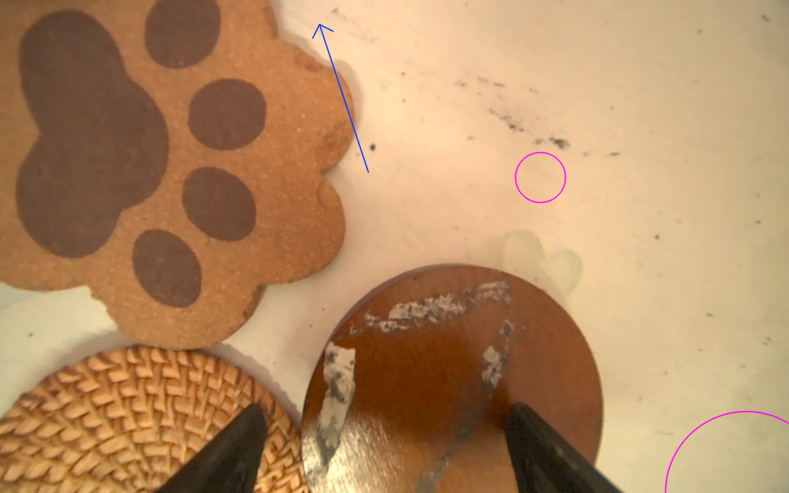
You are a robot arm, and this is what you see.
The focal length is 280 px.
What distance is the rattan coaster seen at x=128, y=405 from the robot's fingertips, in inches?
3.4
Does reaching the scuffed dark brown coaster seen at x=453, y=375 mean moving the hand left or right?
right
